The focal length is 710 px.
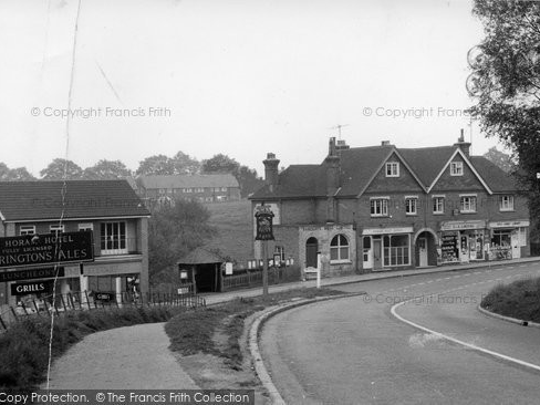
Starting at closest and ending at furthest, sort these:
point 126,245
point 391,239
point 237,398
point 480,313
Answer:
point 237,398, point 480,313, point 126,245, point 391,239

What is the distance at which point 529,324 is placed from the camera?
21.5 meters

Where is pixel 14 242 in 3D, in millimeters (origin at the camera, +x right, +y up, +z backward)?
(-5802, -919, -16318)

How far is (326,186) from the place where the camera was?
175ft

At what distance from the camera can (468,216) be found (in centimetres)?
5608

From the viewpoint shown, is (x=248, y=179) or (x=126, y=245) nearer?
(x=126, y=245)

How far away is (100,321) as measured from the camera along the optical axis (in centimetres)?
1932

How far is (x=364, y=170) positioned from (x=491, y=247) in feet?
44.2

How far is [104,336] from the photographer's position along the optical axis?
1599 cm

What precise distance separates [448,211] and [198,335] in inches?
1672

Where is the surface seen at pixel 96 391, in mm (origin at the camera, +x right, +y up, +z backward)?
(-2489, -2712, -10283)

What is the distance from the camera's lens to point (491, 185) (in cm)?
5830

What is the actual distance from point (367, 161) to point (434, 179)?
548 centimetres

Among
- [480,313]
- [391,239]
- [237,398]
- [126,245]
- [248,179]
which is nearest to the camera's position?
[237,398]

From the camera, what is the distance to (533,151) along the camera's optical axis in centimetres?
2136

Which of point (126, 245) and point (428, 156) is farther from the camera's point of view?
point (428, 156)

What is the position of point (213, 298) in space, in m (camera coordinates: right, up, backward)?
(-3.26, -5.48, -40.80)

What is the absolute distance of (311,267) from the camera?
165 ft

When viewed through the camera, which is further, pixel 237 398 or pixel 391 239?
pixel 391 239

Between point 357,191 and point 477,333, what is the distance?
32588 millimetres

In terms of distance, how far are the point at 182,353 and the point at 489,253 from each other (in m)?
47.8

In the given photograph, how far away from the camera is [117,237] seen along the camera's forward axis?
38.5 metres

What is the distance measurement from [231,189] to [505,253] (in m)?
25.0
